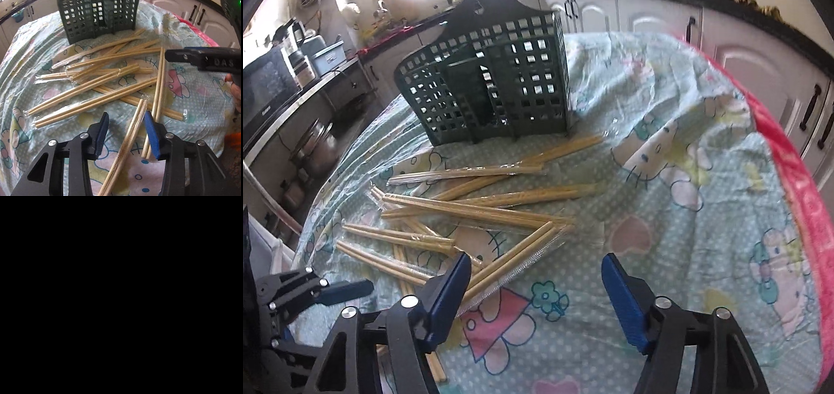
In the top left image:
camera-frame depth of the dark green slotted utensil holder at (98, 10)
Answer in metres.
About 0.17 m from the camera.
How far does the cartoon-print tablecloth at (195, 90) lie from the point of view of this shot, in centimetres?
It's roughly 16 cm from the lens.
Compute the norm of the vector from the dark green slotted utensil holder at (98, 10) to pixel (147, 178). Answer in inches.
About 11 in, straight-line.
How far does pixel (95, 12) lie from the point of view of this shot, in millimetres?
Estimated at 168 mm.
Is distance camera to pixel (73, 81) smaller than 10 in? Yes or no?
yes
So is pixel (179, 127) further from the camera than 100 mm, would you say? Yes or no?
yes
